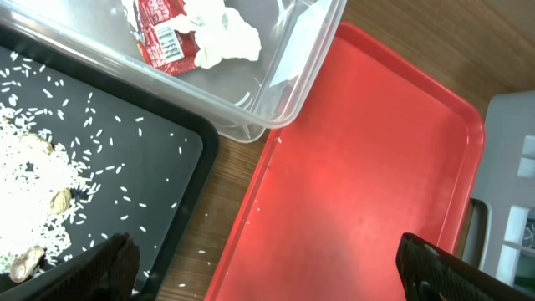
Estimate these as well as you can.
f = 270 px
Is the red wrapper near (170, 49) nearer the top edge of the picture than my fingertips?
Yes.
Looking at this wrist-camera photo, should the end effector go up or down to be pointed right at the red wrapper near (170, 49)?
Up.
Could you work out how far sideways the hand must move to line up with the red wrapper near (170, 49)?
8.8 cm to the left.
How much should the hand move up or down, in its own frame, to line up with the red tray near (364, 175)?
9.9 cm down.
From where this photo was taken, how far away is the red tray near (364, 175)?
Around 33.0 cm.
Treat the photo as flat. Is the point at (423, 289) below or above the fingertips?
Below.
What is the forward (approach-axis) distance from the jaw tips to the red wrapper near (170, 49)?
Around 18.9 cm.
